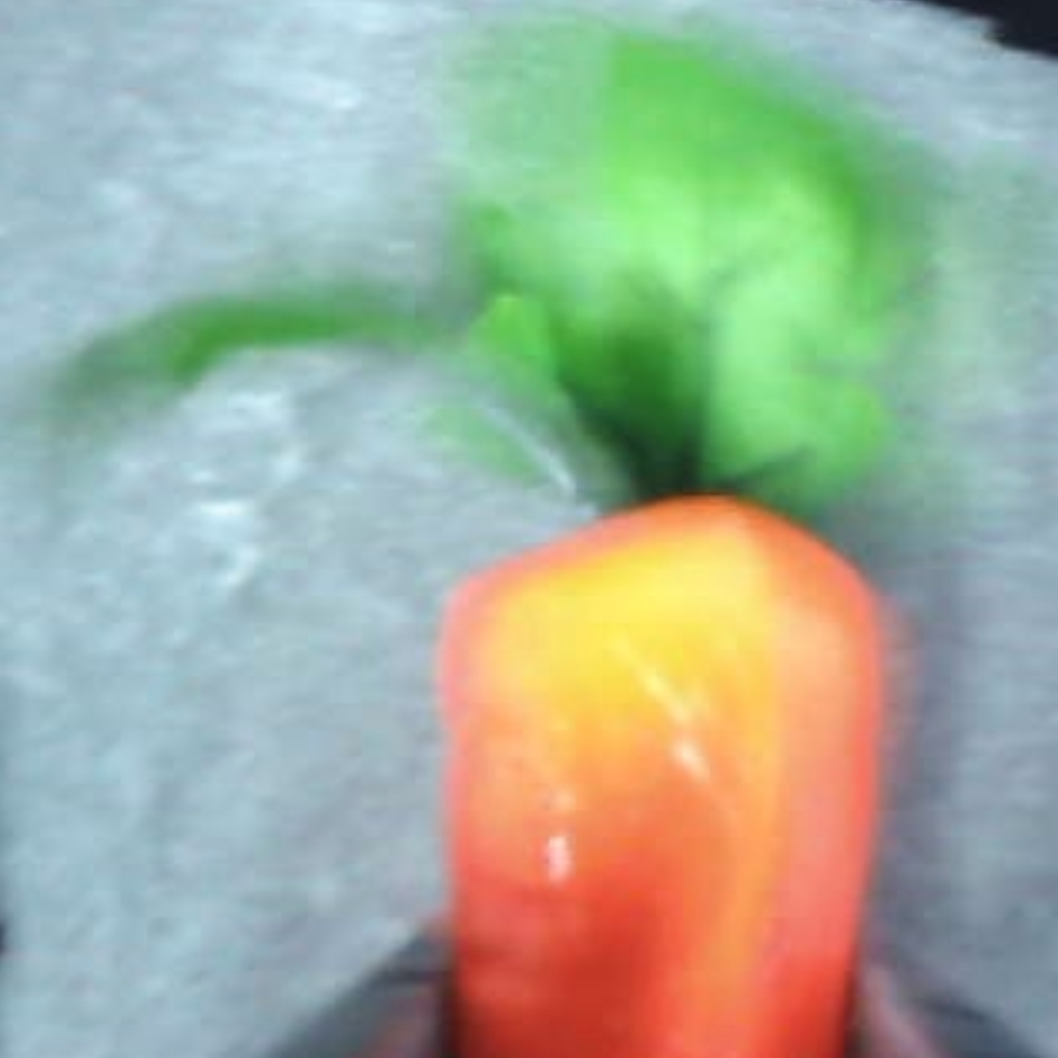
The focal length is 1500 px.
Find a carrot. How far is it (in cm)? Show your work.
Position in the image: (654, 979)
Opposite edges: (450, 987), (855, 987)
Size in pixels = 855 - 450 = 405 px
True size ≈ 3.3 cm
Distance = focal length * true size / size in pixels = 1500 * 3.3 / 405 = 12.2 cm
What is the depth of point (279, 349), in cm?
16.5
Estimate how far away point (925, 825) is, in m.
0.150
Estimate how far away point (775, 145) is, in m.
0.164
